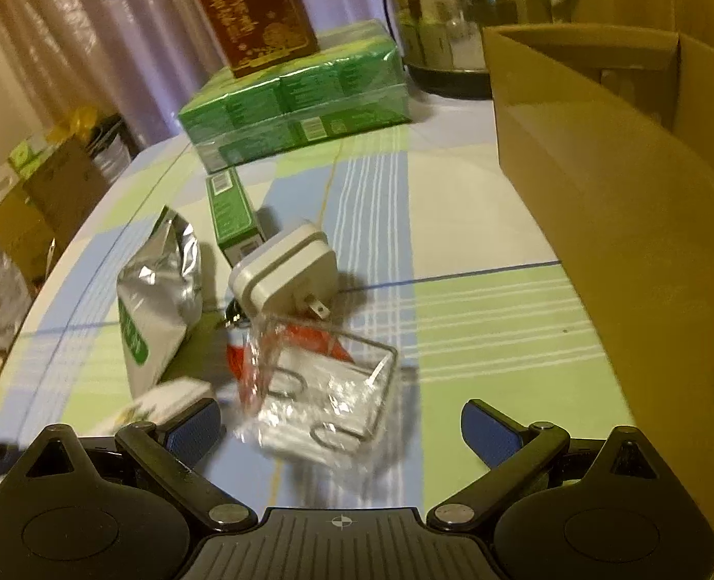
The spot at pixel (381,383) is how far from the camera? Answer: 190 millimetres
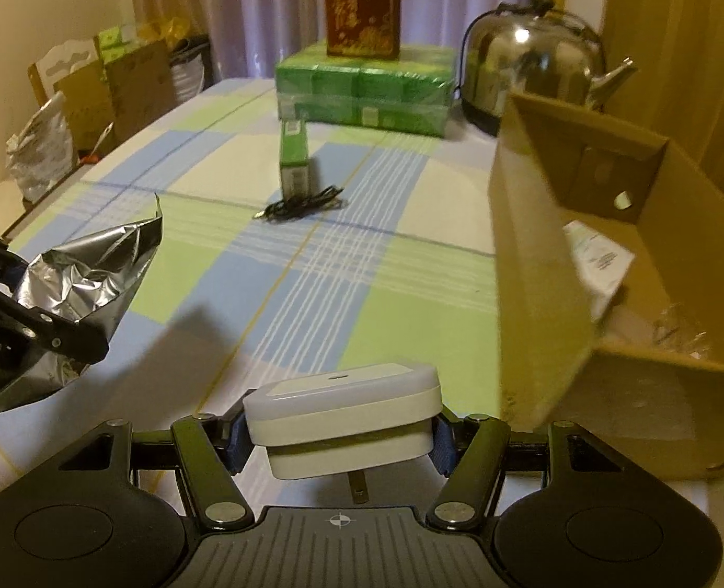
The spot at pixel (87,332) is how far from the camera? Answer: 164 millimetres
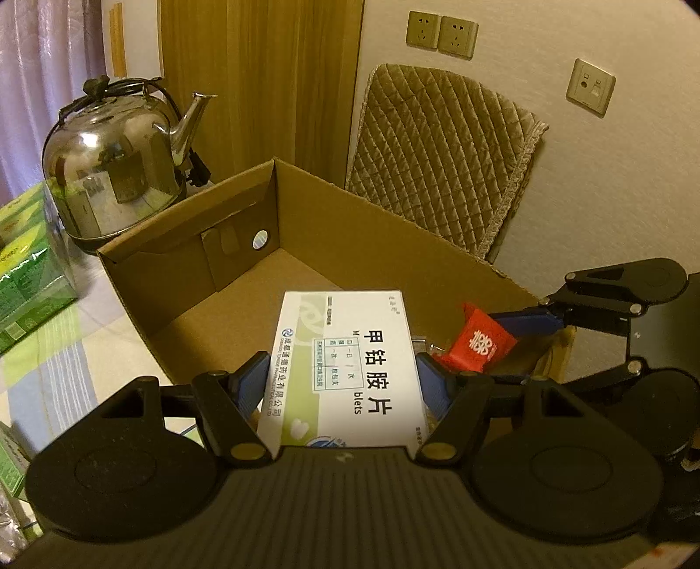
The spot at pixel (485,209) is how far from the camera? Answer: 610 millimetres
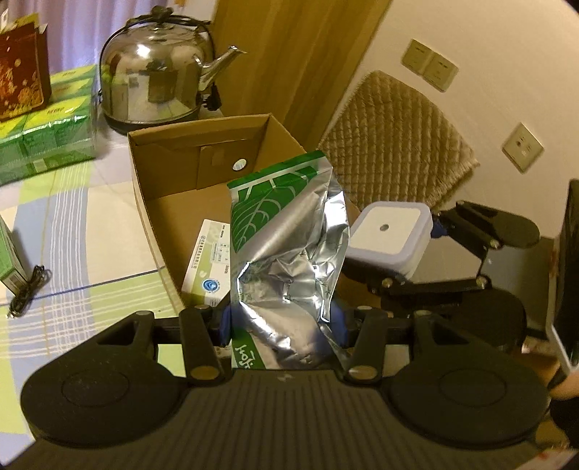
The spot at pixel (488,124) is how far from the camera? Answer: 481 millimetres
